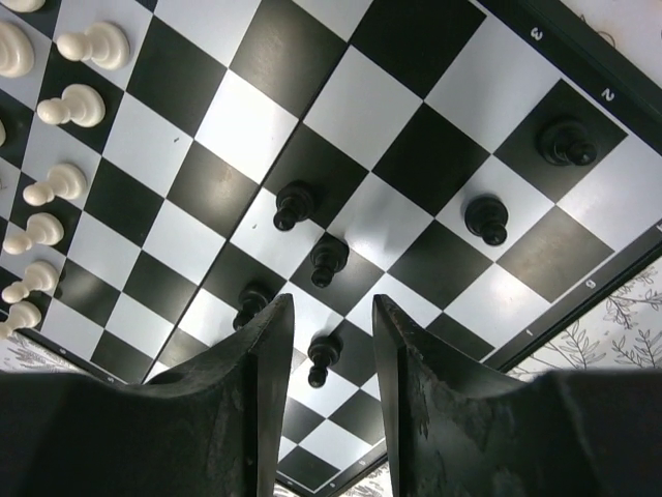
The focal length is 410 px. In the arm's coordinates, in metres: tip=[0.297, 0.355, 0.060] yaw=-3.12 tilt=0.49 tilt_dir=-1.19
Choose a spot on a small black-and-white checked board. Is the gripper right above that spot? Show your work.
Small black-and-white checked board: at (362, 109)
Going straight down, the gripper lands at: (342, 272)
Error right in the picture ≈ 0.007 m
Error up in the picture ≈ 0.067 m
Picture right, in the arm's axes = (cos(yaw), sin(yaw)) = (cos(-3.12), sin(-3.12)) = (-1.000, -0.022)
Picture up, in the arm's axes = (-sin(yaw), cos(yaw)) = (0.022, -1.000)
Move = error right × picture right + error up × picture up = 0.007 × (-1.000, -0.022) + 0.067 × (0.022, -1.000) = (-0.006, -0.067) m
Goal = tip + move = (0.297, 0.355) + (-0.006, -0.067) = (0.291, 0.288) m
Distance to move = √((-0.006)² + (-0.067)²) = 0.067 m
Lined up (within 0.02 m)? 0.067 ≥ 0.02, so no
